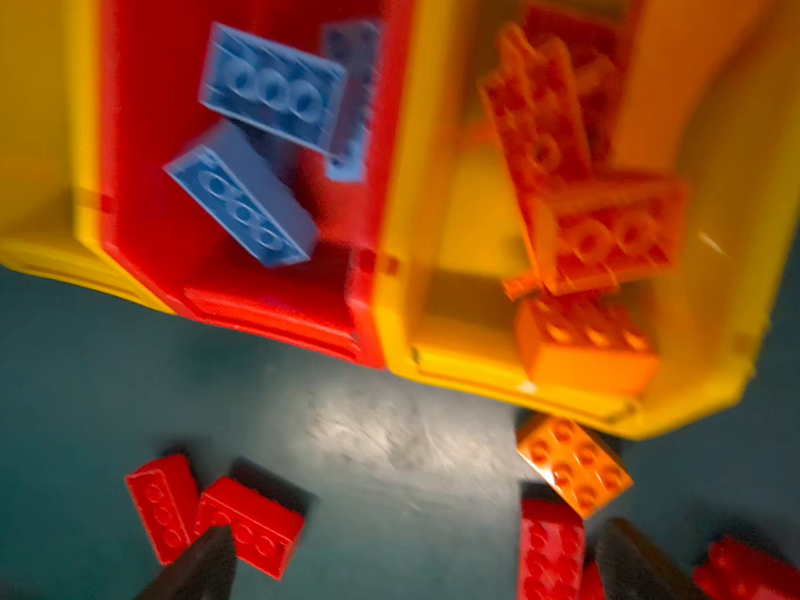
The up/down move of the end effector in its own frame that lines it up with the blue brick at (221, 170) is 6.5 centimetres up.
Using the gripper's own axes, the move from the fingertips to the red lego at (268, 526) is 8.1 centimetres left, 13.1 centimetres down and 10.6 centimetres forward.
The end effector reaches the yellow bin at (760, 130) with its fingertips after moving 11.4 centimetres right, 8.1 centimetres up and 7.3 centimetres forward.
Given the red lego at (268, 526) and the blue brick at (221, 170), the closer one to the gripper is the blue brick.
